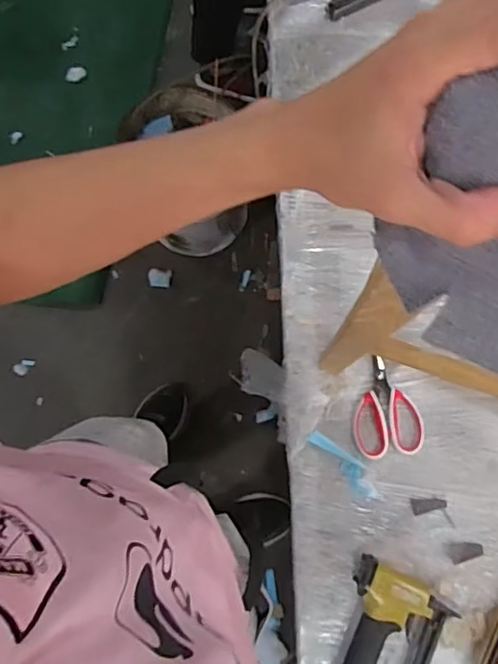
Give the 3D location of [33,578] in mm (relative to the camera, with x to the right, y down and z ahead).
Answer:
(-81, 93, 234)

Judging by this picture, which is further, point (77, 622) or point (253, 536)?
point (253, 536)

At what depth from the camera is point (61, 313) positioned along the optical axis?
1475 millimetres

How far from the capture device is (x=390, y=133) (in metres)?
0.219

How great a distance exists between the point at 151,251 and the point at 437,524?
3.259 ft

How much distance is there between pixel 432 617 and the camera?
30.49 inches

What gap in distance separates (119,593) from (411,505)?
2.005 feet

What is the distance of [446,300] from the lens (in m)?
0.248

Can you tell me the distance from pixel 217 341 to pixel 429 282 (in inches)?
49.14

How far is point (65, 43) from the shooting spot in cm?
165.1

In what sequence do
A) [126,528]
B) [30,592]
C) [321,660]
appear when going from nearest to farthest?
[30,592] → [126,528] → [321,660]

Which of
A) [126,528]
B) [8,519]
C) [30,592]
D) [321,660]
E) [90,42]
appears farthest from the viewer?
[90,42]

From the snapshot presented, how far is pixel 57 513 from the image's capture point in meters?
0.307

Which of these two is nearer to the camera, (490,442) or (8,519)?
(8,519)

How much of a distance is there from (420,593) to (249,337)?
2.650 feet

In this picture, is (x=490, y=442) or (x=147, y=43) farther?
(x=147, y=43)

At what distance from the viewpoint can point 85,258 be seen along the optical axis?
0.336 meters

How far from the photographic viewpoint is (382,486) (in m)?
0.827

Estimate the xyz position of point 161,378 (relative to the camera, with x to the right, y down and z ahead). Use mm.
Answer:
(-214, 111, 1469)

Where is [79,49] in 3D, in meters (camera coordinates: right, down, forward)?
(-0.487, -0.819, 1.661)

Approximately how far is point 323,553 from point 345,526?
4.8 centimetres

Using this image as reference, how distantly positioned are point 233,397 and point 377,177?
125.3 cm

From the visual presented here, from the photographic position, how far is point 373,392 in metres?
0.848
